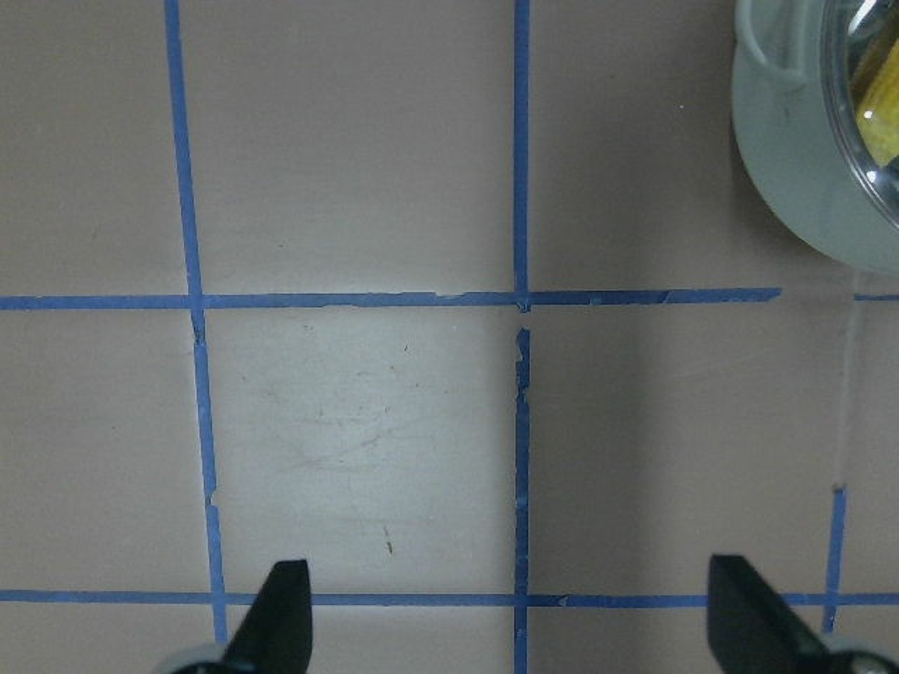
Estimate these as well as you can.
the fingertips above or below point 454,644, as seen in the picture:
above
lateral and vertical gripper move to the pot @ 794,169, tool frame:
right by 17.7 cm, up by 12.9 cm
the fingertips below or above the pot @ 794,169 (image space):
below
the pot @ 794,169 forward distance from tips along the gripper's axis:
22.1 cm
